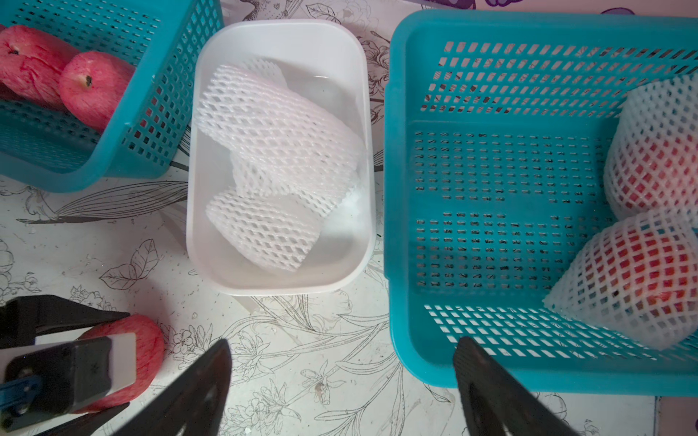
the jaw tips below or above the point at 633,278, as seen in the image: below
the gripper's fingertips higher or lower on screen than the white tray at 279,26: lower
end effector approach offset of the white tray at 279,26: 22.9 centimeters
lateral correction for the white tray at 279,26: left
